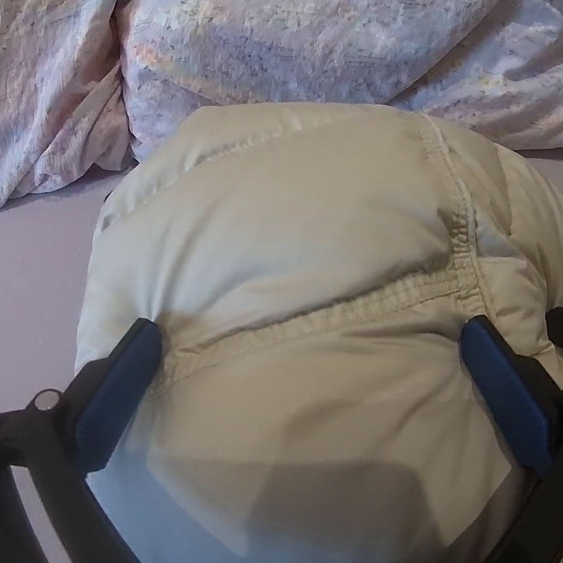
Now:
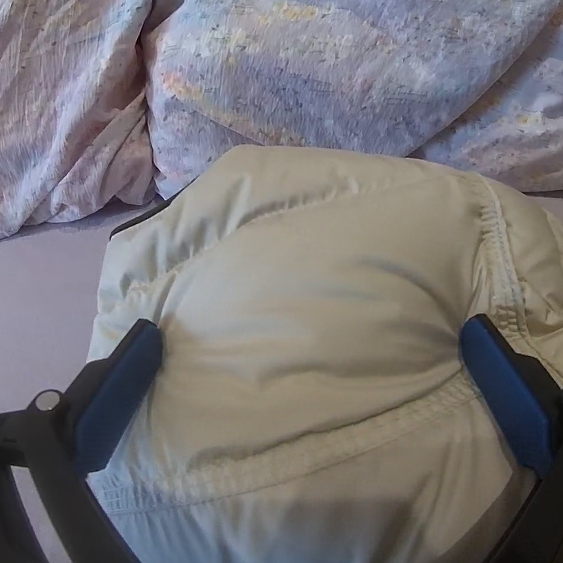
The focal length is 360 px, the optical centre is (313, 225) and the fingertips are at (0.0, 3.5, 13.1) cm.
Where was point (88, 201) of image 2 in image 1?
[69, 169]
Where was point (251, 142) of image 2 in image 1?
[218, 105]
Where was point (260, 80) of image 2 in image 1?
[226, 48]
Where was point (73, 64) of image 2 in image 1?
[51, 42]
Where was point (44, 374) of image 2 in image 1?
[37, 349]
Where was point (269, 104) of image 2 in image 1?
[236, 70]
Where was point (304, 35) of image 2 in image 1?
[268, 4]
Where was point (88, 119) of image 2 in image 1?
[67, 92]
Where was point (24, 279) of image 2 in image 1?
[12, 250]
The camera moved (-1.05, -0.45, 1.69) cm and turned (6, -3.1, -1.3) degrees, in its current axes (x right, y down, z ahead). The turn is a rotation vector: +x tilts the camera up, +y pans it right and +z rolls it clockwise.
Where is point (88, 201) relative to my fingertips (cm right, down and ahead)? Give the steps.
Same point in image 1: (69, 169)
Lens distortion: too large to triangulate
Estimated depth ≈ 23.8 cm
Right of the camera ≈ -17.4 cm
Down from the camera ≈ -1.9 cm
Offset = (right, down, depth) - fingertips = (-17.4, -1.9, 23.8) - (0.0, 3.5, 13.1) = (-17.4, -5.4, 10.7) cm
Is that point where the fingertips would close? no
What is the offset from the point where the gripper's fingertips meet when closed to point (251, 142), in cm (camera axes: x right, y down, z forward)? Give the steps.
Same point in image 1: (218, 105)
Lens distortion: small
Corrected for the turn = (218, 105) rotated by (-6, 3.1, 1.3) degrees = (243, 145)
Disparity in x = 243 - 251 = -8 px, too small to triangulate
Estimated depth ≈ 24.6 cm
Right of the camera ≈ -4.4 cm
Down from the camera ≈ -5.8 cm
Offset = (right, down, depth) - fingertips = (-4.4, -5.8, 24.6) - (0.0, 3.5, 13.1) = (-4.4, -9.3, 11.5) cm
Is that point where the fingertips would close? no
